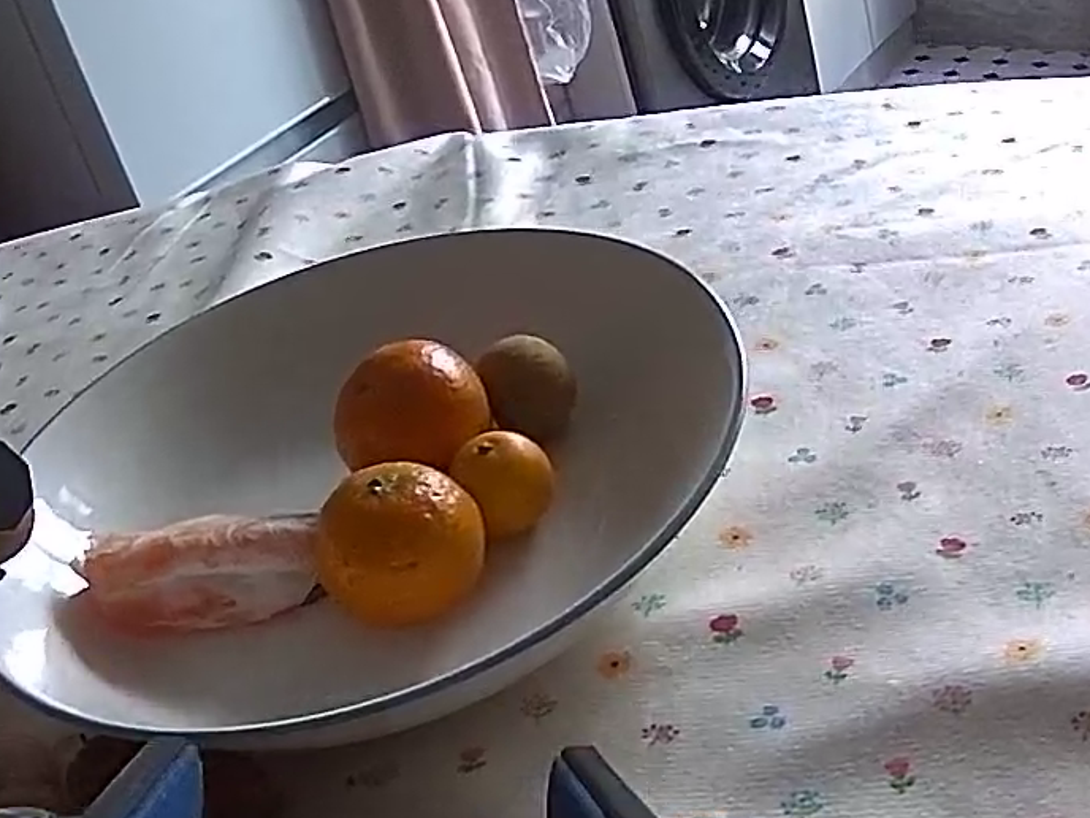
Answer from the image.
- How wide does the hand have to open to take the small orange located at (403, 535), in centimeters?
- 3.8 centimeters.
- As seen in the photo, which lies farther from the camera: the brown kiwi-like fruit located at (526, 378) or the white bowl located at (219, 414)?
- The white bowl.
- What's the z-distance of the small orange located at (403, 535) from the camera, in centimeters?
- 26.0 centimeters.
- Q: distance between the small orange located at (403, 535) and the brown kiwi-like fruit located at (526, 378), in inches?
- 2.8 inches.
